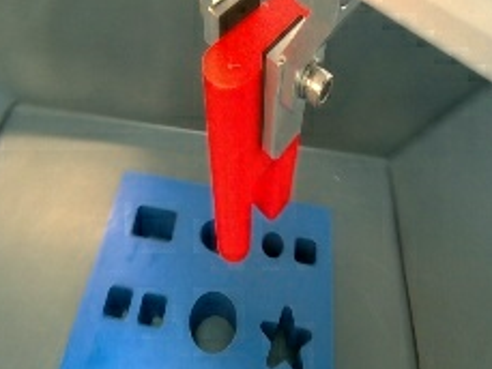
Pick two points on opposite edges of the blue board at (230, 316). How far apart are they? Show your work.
Actual size ≈ 22.9 cm
Opposite edges: (78, 316), (331, 316)
Size in pixels = 331 − 78 = 253 px
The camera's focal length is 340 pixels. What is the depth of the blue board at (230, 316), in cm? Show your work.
Distance from the camera = focal length × actual size ÷ size in pixels = 340 × 22.9 ÷ 253 = 30.8 cm
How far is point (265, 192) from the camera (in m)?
0.183
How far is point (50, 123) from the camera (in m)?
0.464
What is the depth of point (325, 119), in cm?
43.9
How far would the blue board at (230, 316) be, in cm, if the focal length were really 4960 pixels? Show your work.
Distance from the camera = focal length × actual size ÷ size in pixels = 4960 × 22.9 ÷ 253 = 448.9 cm
